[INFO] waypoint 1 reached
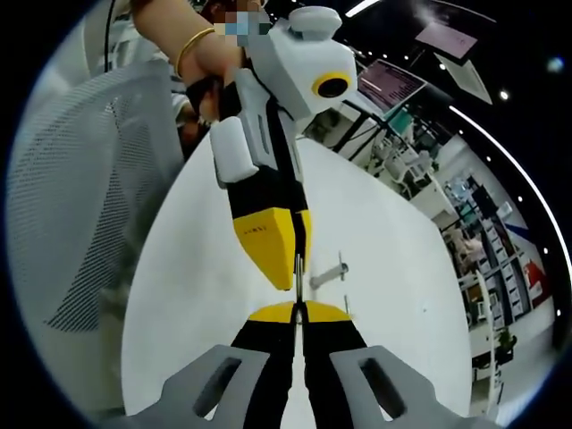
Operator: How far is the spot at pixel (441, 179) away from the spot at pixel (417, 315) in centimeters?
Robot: 572.8 centimeters
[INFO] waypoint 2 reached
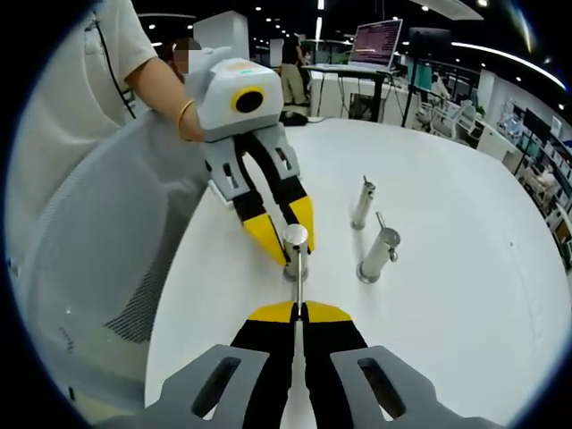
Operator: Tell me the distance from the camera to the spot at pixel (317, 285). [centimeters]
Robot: 17.7 centimeters
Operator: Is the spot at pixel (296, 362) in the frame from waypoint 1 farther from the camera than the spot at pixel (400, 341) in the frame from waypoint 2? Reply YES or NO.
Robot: YES
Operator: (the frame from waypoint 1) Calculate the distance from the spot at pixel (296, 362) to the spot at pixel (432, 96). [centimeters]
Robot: 211.0 centimeters
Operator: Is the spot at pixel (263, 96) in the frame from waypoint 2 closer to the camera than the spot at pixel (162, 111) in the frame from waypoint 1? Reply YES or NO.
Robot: YES
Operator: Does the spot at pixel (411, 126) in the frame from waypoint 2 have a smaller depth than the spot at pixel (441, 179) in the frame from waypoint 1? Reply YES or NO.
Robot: YES
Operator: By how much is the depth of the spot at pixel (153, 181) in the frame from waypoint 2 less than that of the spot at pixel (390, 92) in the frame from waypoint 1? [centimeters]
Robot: 29.6 centimeters
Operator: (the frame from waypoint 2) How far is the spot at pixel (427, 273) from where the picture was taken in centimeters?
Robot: 17.6 centimeters
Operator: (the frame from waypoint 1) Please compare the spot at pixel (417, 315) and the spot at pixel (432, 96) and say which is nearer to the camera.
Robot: the spot at pixel (417, 315)
